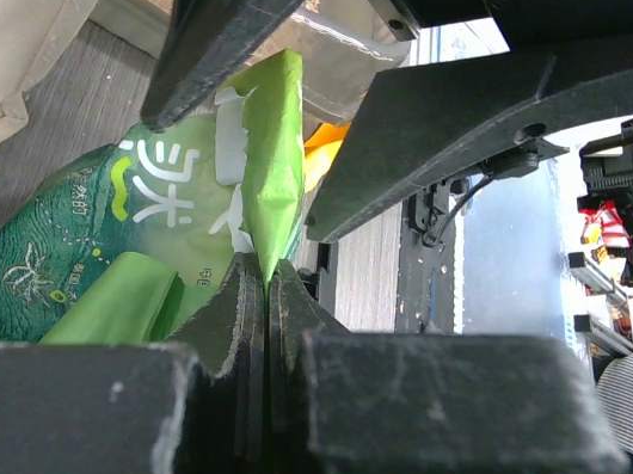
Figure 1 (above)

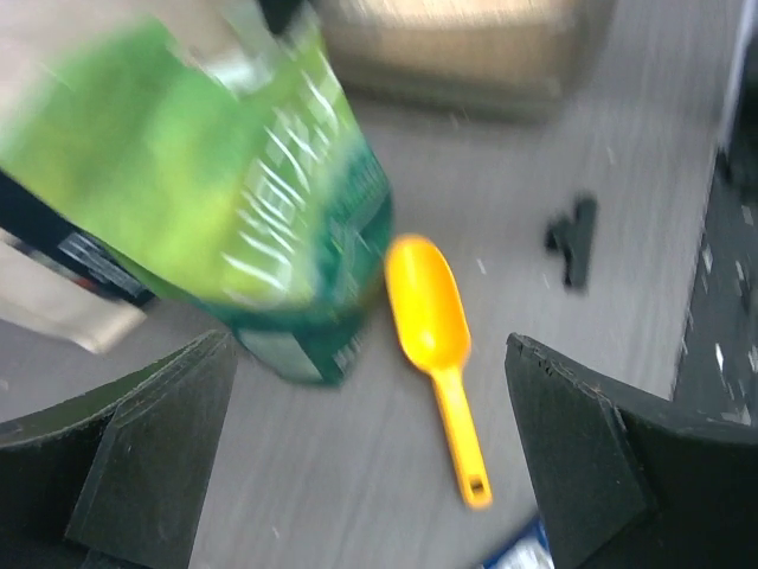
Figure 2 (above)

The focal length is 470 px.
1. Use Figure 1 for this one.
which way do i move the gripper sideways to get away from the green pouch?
right
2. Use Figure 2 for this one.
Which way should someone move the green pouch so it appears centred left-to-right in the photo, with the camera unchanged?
right
